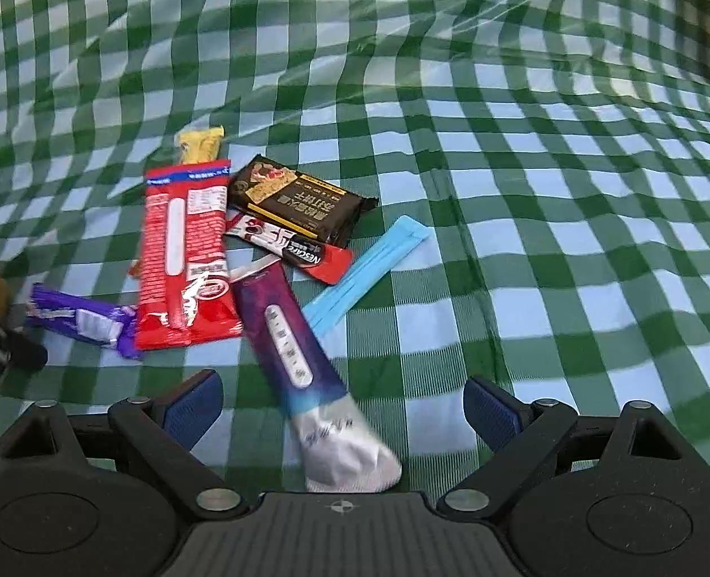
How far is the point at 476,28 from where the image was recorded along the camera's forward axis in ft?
1.222

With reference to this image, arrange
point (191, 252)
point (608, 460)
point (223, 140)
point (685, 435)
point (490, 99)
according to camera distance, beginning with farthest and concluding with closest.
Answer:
1. point (490, 99)
2. point (223, 140)
3. point (191, 252)
4. point (685, 435)
5. point (608, 460)

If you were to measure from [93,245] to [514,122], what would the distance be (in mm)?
378

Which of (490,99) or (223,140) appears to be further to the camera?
(490,99)

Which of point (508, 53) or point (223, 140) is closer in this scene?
point (223, 140)

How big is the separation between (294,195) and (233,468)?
17.9 cm

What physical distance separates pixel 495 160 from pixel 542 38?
0.219m

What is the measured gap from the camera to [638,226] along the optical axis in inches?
10.17

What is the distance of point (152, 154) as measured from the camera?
345mm

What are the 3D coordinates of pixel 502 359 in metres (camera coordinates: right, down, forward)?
(0.076, 0.037, 0.207)

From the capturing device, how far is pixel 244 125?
34.8 cm

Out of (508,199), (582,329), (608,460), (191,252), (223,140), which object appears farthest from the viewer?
(223,140)

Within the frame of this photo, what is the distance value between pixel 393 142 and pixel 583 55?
0.948ft

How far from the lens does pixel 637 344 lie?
0.202m

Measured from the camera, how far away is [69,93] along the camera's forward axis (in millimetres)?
348

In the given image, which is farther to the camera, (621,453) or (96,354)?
(96,354)

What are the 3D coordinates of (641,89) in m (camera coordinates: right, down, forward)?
(0.352, -0.238, 0.385)

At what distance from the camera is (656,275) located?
22.7 cm

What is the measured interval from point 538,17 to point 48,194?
564 mm

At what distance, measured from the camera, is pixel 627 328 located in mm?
209

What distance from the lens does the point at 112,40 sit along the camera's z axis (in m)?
0.336

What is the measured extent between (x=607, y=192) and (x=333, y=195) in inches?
8.37

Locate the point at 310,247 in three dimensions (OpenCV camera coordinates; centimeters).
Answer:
(-2.8, -2.6, 25.9)
